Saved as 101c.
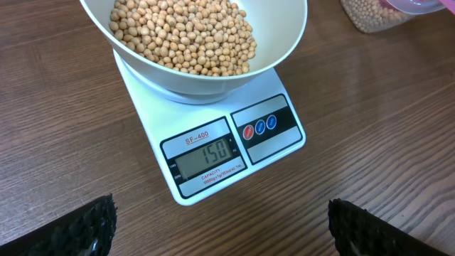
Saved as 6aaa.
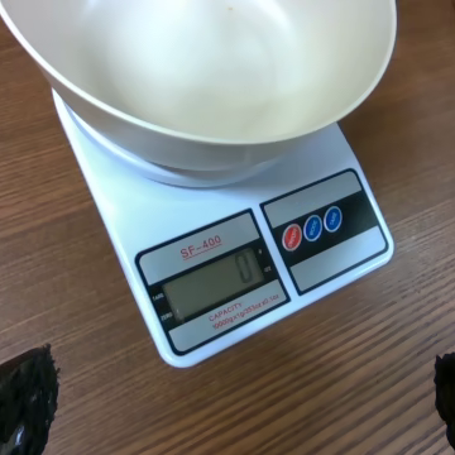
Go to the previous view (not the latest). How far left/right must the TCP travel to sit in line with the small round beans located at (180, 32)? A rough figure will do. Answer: 4 cm to the left
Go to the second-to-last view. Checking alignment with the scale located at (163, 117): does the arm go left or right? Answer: left
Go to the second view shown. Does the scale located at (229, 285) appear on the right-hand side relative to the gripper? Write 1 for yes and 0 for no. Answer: 0
